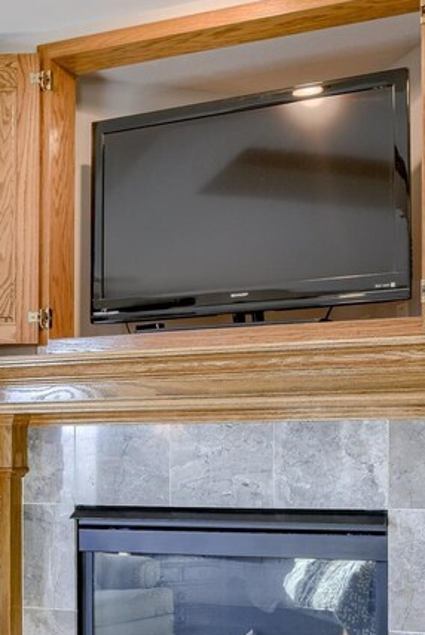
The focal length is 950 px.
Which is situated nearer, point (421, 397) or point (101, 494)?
point (421, 397)

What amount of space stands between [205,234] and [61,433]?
781 mm

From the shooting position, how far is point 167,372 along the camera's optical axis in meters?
2.60

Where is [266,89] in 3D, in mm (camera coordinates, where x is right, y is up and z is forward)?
(177, 720, 3208)

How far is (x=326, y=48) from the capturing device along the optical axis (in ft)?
9.85

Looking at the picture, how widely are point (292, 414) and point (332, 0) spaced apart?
111 cm

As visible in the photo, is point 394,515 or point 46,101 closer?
point 394,515

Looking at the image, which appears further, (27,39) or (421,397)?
(27,39)

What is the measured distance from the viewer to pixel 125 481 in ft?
9.55

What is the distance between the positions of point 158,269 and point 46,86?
0.66m

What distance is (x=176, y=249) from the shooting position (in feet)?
9.38

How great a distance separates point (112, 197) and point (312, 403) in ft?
3.04

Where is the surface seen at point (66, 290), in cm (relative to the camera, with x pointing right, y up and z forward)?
(-45, 8, 298)

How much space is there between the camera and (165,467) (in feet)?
9.39

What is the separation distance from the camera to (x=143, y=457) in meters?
2.90

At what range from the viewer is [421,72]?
9.04 feet

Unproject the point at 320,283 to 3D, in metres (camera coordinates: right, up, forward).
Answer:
(0.29, 0.09, 2.62)

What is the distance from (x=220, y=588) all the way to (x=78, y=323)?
3.15ft

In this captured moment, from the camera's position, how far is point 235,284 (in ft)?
8.97

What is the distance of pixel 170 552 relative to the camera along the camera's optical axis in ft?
9.27

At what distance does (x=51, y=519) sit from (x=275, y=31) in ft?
5.27
